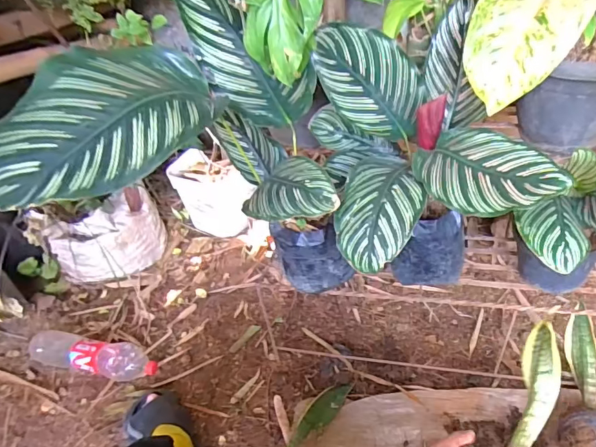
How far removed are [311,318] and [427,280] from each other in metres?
0.457

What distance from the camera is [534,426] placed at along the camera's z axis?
1.389ft

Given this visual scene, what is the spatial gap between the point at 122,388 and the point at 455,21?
104.7cm

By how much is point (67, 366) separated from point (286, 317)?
56.4 centimetres

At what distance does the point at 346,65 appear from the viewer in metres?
0.655

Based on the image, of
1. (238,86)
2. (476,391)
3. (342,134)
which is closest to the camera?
(238,86)

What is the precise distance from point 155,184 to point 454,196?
1.392 m

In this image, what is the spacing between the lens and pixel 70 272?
136.3 centimetres

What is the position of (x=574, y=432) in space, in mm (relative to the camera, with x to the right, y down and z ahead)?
(520, 392, 699)

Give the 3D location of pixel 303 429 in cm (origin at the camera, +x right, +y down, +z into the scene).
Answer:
(1.4, 43.8, 87.7)

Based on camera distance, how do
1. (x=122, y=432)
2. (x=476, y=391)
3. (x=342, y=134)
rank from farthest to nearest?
1. (x=122, y=432)
2. (x=476, y=391)
3. (x=342, y=134)

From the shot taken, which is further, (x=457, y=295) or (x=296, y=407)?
(x=457, y=295)

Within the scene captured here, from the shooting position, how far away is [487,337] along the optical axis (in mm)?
1029

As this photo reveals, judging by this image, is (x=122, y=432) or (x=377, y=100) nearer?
(x=377, y=100)

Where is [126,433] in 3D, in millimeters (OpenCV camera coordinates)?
(-366, 461, 958)

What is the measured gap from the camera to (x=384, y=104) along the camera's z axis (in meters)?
0.682

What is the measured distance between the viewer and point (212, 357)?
1.115 meters

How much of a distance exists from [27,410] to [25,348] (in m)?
0.223

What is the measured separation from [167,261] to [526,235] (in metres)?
1.165

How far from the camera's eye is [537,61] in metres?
0.510

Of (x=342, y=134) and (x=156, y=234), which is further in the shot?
(x=156, y=234)

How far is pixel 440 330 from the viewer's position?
106.9 cm

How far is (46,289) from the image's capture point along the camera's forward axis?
1.374 metres
